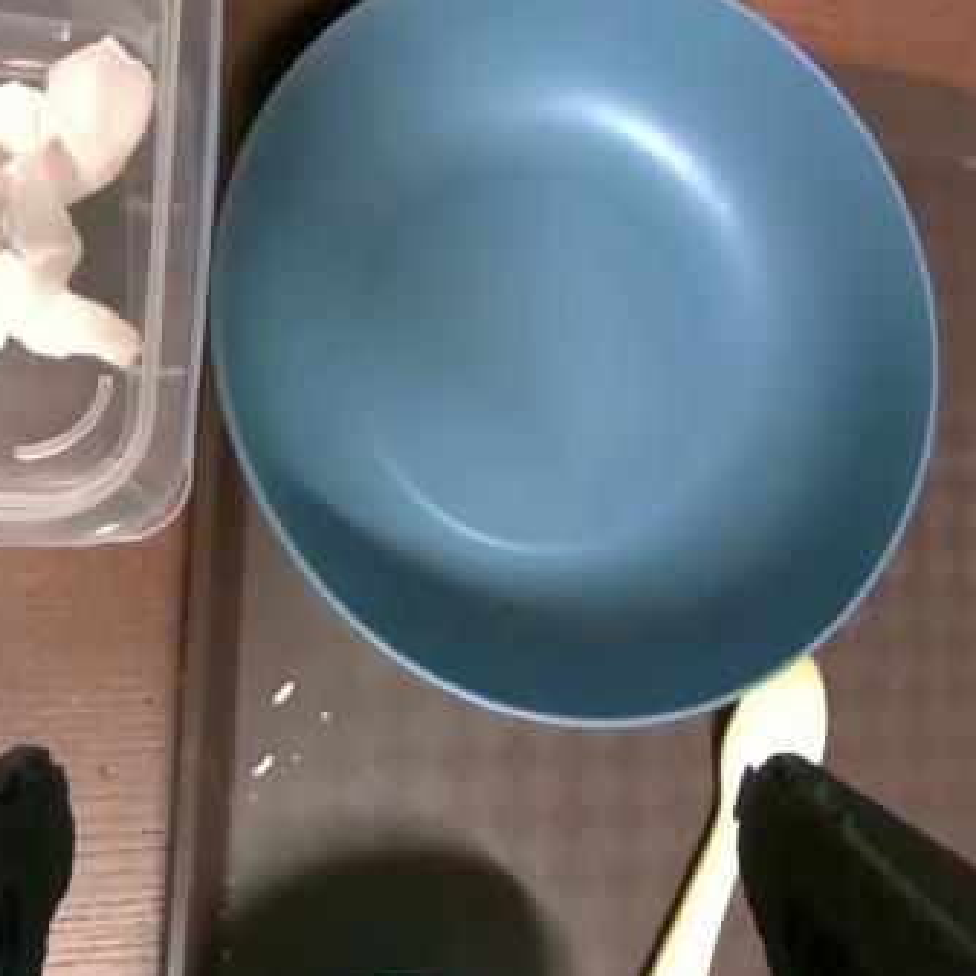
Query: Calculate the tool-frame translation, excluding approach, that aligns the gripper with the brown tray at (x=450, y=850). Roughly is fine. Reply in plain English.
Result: The gripper should go 13 millimeters to the right and 142 millimeters down.
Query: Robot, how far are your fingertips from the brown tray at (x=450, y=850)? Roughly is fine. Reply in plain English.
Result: About 188 millimeters.
